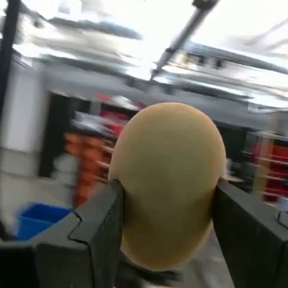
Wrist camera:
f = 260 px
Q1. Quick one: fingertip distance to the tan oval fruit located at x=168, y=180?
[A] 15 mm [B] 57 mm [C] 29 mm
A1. [A]

